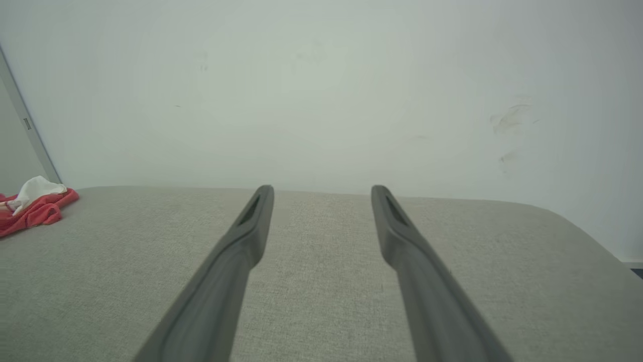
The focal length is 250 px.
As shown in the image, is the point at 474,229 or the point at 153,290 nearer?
the point at 153,290

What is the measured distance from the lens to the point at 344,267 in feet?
0.970

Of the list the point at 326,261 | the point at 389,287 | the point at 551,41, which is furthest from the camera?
the point at 551,41

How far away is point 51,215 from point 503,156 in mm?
960

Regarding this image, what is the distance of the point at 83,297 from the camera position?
26.8 centimetres

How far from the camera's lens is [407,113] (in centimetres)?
58.8

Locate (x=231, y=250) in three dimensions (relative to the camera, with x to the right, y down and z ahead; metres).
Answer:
(-0.028, 0.023, 0.078)

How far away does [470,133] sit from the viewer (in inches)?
22.84

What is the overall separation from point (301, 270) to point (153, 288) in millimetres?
171

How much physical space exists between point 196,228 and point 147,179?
22.52 inches

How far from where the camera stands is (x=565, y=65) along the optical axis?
1.612 ft

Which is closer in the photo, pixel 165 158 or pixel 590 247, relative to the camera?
pixel 590 247

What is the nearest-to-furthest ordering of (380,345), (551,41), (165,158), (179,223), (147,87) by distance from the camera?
(380,345) → (179,223) → (551,41) → (147,87) → (165,158)

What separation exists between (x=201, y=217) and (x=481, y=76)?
2.098 feet

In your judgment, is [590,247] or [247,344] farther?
[590,247]

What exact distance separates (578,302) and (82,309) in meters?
0.531

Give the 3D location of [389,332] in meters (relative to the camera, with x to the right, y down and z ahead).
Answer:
(0.064, 0.143, 0.223)

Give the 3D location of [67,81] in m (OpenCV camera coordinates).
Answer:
(-0.774, -0.295, 0.713)

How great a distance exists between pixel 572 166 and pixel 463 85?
342 millimetres

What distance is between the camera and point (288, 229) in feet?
1.209

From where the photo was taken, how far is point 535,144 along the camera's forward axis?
22.14 inches

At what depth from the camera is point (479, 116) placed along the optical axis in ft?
1.843

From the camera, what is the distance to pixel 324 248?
0.326m
